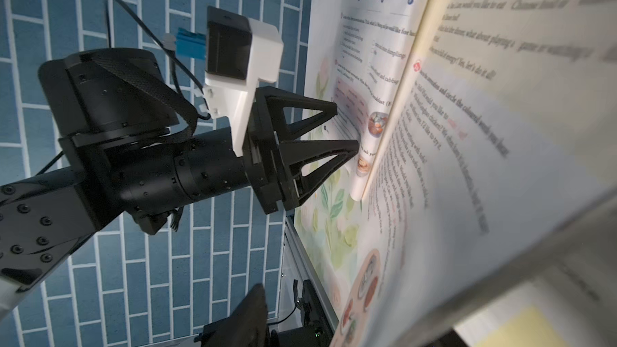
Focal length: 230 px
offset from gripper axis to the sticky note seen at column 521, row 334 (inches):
right 3.3, down 0.8
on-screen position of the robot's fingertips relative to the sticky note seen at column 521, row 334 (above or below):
above
